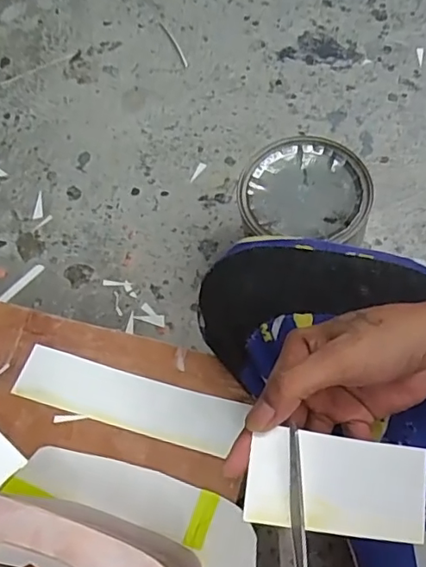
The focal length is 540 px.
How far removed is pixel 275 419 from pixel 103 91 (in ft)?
2.90

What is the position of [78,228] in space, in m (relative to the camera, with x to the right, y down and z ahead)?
(-0.211, -0.086, 0.915)

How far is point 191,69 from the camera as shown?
1.02m

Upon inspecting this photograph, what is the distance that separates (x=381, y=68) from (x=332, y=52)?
9.6cm

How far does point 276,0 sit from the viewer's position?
1070 mm

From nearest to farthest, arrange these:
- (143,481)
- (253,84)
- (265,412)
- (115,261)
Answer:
(265,412) → (143,481) → (115,261) → (253,84)

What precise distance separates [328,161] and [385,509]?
0.47m

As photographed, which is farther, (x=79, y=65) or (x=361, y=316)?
(x=79, y=65)

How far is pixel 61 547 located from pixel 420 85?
90.8 cm

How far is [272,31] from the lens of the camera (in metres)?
1.04

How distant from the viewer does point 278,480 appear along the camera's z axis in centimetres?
29.0

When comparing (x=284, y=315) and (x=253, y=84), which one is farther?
(x=253, y=84)

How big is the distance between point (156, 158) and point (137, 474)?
1.958 feet

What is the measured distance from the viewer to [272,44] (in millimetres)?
1025

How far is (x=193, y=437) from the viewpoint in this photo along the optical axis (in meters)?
0.51

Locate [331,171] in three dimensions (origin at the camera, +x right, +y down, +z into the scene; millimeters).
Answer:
(151, -138, 659)

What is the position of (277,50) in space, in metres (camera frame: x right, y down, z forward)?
(0.127, -0.434, 1.015)

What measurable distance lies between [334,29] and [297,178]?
505 millimetres

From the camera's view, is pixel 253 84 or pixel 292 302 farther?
pixel 253 84

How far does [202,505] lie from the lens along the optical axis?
1.586 feet

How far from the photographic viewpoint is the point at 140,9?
1.11 m

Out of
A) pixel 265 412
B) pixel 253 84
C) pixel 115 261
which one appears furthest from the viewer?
pixel 253 84

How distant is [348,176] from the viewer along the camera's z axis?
25.64 inches
